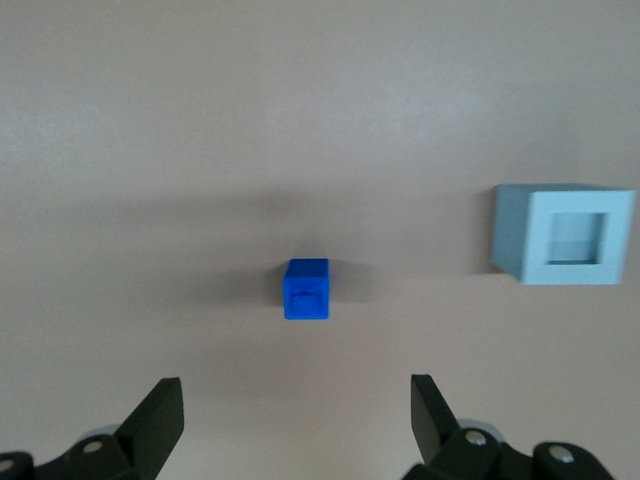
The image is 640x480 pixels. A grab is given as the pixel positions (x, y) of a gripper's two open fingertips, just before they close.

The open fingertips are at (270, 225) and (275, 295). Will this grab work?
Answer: No

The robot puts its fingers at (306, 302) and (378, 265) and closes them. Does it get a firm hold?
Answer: No

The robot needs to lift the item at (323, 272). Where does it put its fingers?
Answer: [[276, 289], [338, 289]]

